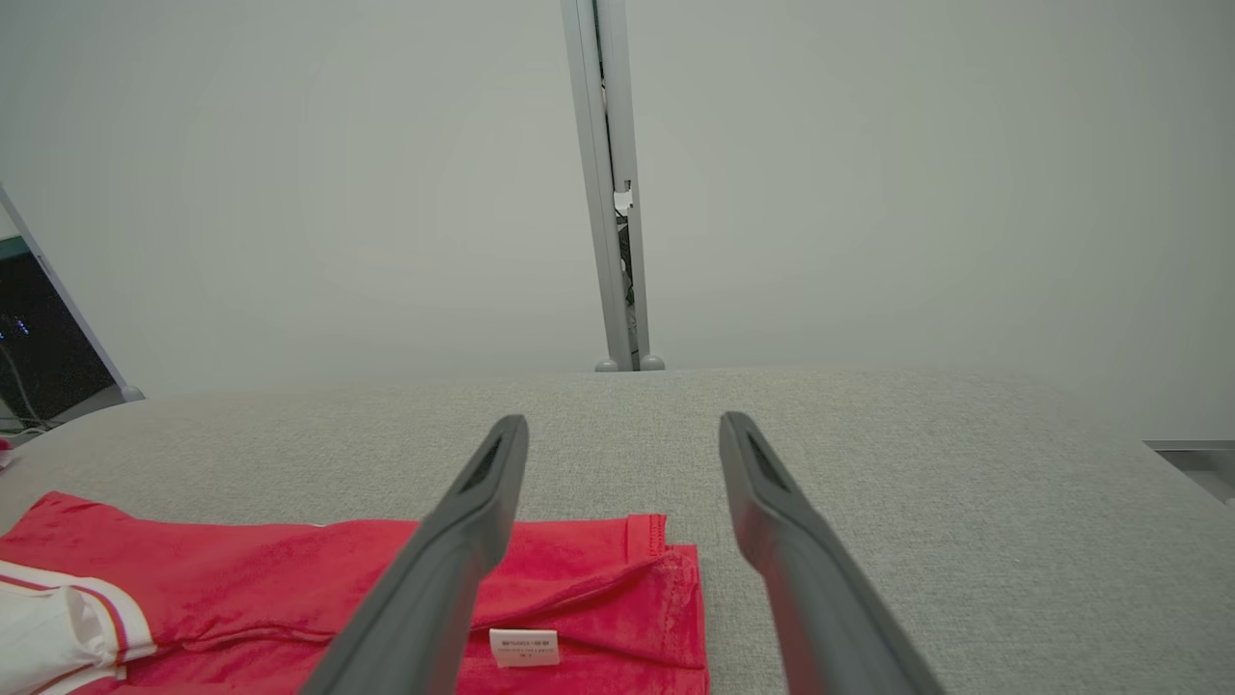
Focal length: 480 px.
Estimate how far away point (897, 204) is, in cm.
61.2
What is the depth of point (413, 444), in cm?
37.0
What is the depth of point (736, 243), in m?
0.66
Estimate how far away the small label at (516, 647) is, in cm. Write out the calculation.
True size ≈ 2.7 cm
Edges: (491, 647), (557, 647)
Size in the image = 557 - 491 = 66 px
Distance from the camera = focal length * true size / size in the image = 480 * 2.7 / 66 = 19.6 cm
